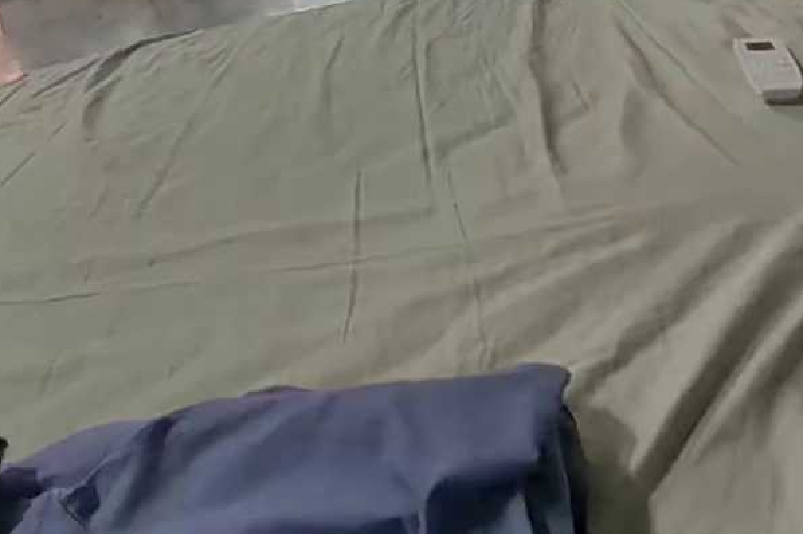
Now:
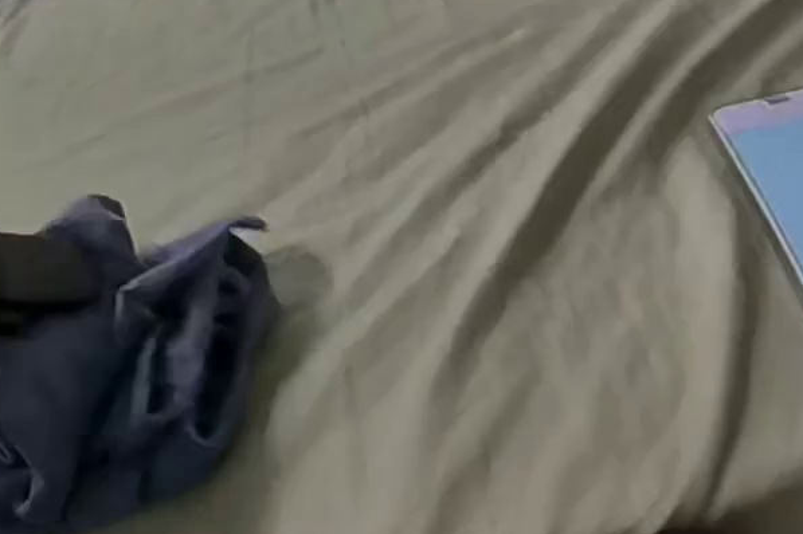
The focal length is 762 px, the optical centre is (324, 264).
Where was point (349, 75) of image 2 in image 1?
[463, 248]
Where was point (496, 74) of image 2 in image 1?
[613, 282]
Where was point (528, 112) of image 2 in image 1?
[644, 332]
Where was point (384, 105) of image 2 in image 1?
[500, 292]
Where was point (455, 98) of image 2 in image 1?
[572, 301]
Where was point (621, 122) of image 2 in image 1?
[734, 363]
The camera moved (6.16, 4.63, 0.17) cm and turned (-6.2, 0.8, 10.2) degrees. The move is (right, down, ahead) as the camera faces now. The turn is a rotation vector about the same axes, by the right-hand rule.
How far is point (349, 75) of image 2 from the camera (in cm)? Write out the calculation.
Match in image 1: (463, 248)
Lens distortion: small
With the camera's turn undone = (463, 248) rotated by (6.2, -0.8, -10.2) degrees = (441, 142)
Shift in x = 441 - 349 = 92 px
Pixels from centre = 441 - 324 = 117 px
Depth = (focal length × move right - pixels from centre × move ahead) / shift = (762 × 6.16 - 117 × 0.17) / 92 = (4693.92 - 19.89) / 92 = 4674.03 / 92 = 50.8 cm
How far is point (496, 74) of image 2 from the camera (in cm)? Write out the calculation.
Match in image 1: (613, 282)
Lens distortion: too large to triangulate
Estimated depth ≈ 44.0 cm
